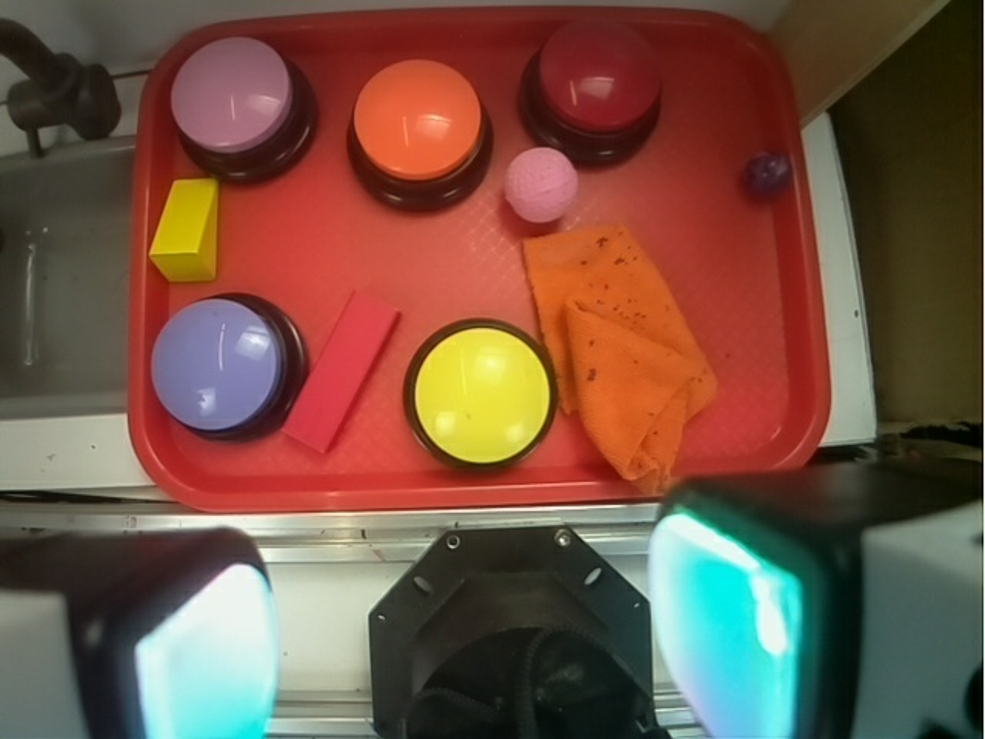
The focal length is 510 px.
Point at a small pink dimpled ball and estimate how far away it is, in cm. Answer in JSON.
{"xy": [540, 185], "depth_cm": 27.5}
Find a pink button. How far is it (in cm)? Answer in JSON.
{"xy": [236, 103], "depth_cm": 27.2}
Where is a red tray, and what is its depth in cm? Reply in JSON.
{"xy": [479, 262], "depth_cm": 29.7}
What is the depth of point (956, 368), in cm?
25.4
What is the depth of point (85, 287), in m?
0.30
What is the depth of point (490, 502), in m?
0.28
